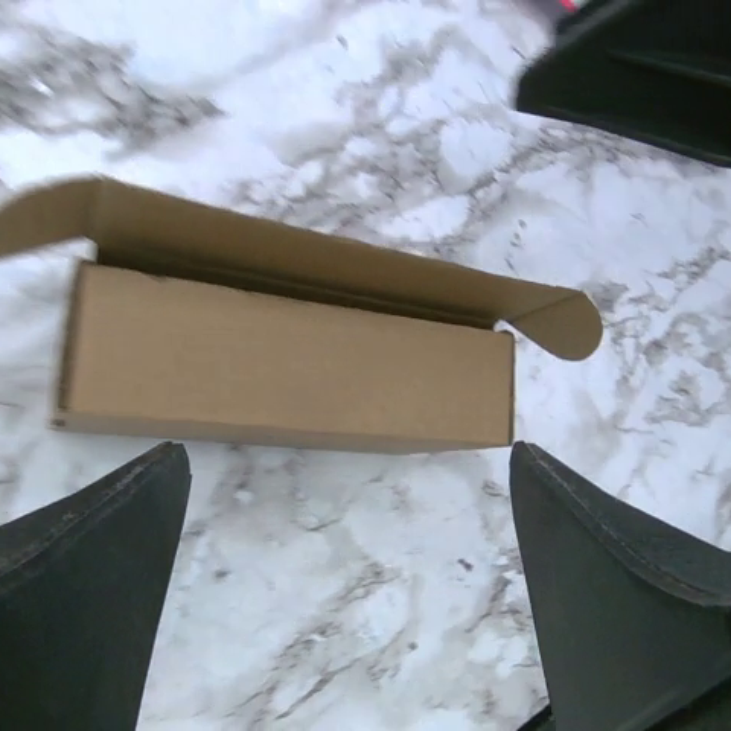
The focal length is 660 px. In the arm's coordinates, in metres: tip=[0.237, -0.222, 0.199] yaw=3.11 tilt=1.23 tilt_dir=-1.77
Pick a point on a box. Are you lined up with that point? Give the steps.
Box: at (262, 334)
Where the gripper would land, going straight down: (188, 525)
Offset right in the picture ~ 0.002 m
Offset up in the picture ~ 0.058 m
Picture right, in the arm's axes = (cos(yaw), sin(yaw)) = (cos(3.11), sin(3.11)) = (-1.000, 0.032)
Picture up, in the arm's axes = (-sin(yaw), cos(yaw)) = (-0.032, -1.000)
Move = offset right * picture right + offset up * picture up = 0.002 * (-1.000, 0.032) + 0.058 * (-0.032, -1.000) = (-0.004, -0.058) m
New position = tip + move = (0.237, -0.222) + (-0.004, -0.058) = (0.233, -0.280) m
Length of the move = sqrt((-0.004)**2 + (-0.058)**2) = 0.058 m
Lined up (within 0.02 m)? 0.058 >= 0.02, so no
